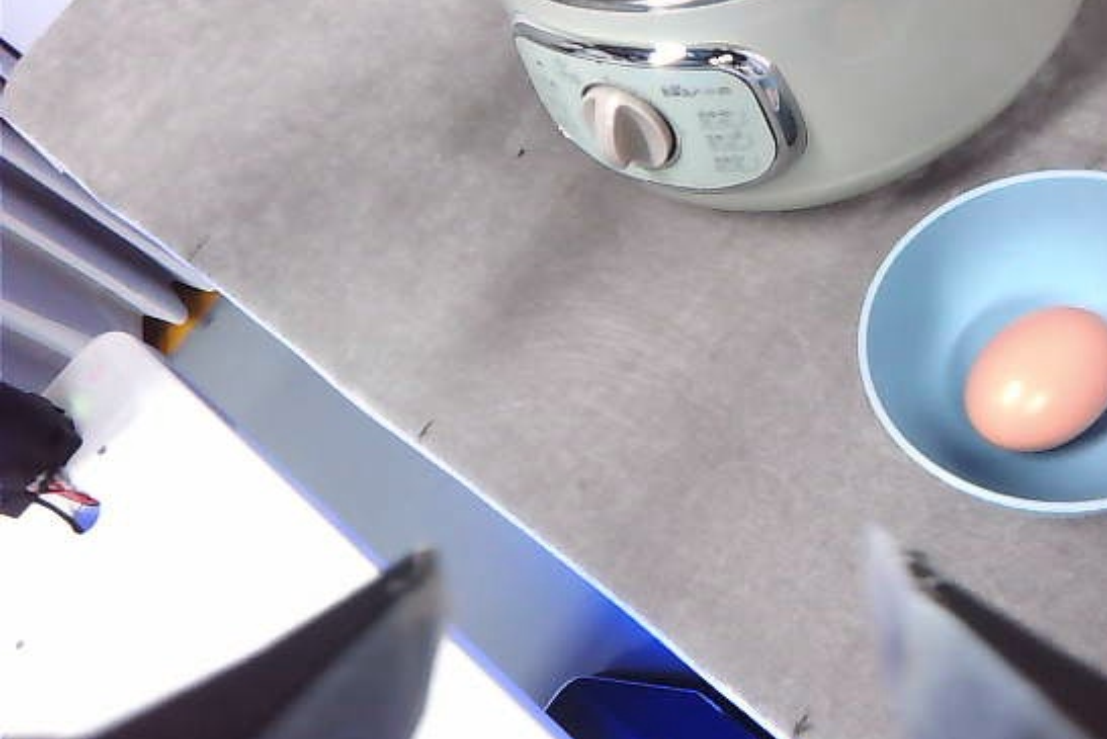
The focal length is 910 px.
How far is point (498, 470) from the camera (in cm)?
40.9
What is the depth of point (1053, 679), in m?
0.093
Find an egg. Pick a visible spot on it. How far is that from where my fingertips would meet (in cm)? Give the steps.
Where the fingertips would meet: pixel (662, 570), depth ≈ 13.4 cm
Egg: pixel (1045, 377), depth ≈ 30.4 cm
Ahead = object depth − fingertip depth = 30.4 − 13.4 = 17.0 cm
Right of the fingertips ≈ 12.7 cm
Down from the fingertips ≈ -3.1 cm
Straight-line distance = √(ahead² + right² + down²) = √(17.0² + 12.7² + (-3.1)²) = 21.4 cm
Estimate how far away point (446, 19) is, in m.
0.552
